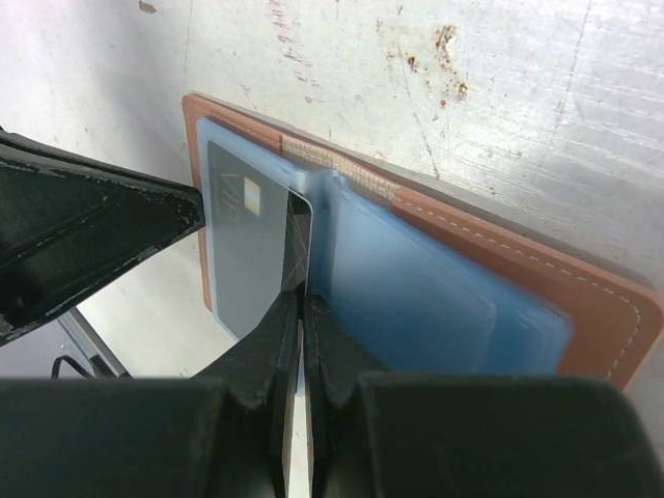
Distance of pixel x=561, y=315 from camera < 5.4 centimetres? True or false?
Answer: False.
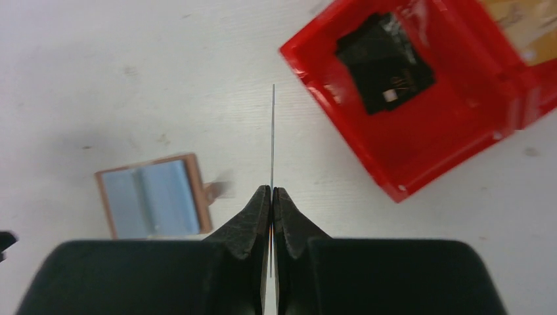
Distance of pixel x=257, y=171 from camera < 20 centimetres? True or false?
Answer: False.
